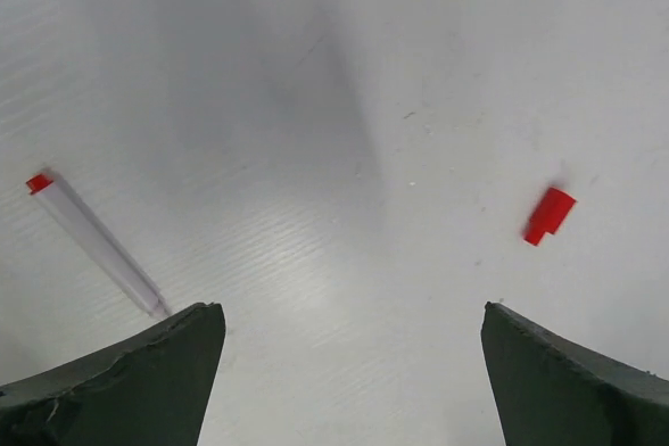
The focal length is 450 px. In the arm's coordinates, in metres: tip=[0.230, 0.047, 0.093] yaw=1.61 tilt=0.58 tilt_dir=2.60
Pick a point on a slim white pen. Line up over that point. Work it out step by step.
Slim white pen: at (49, 192)
Where the gripper would land: (297, 233)
Offset right in the picture ≈ -0.102 m
Offset up in the picture ≈ 0.030 m
Picture right, in the arm's axes = (cos(yaw), sin(yaw)) = (cos(1.61), sin(1.61)) = (-0.039, 0.999)
Picture up, in the arm's axes = (-sin(yaw), cos(yaw)) = (-0.999, -0.039)
Move = offset right * picture right + offset up * picture up = -0.102 * (-0.039, 0.999) + 0.030 * (-0.999, -0.039) = (-0.026, -0.103) m
New position = tip + move = (0.230, 0.047) + (-0.026, -0.103) = (0.204, -0.056) m
Length of the move = sqrt((-0.026)^2 + (-0.103)^2) = 0.106 m
Lined up before the move (within 0.02 m)? 0.106 >= 0.02, so no
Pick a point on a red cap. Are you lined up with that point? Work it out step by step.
Red cap: at (555, 206)
Where the gripper would land: (297, 233)
Offset right in the picture ≈ 0.145 m
Offset up in the picture ≈ 0.003 m
Picture right, in the arm's axes = (cos(yaw), sin(yaw)) = (cos(1.61), sin(1.61)) = (-0.039, 0.999)
Picture up, in the arm's axes = (-sin(yaw), cos(yaw)) = (-0.999, -0.039)
Move = offset right * picture right + offset up * picture up = 0.145 * (-0.039, 0.999) + 0.003 * (-0.999, -0.039) = (-0.009, 0.145) m
New position = tip + move = (0.230, 0.047) + (-0.009, 0.145) = (0.221, 0.192) m
Length of the move = sqrt((-0.009)^2 + 0.145^2) = 0.145 m
Lined up (within 0.02 m)? 0.145 >= 0.02, so no
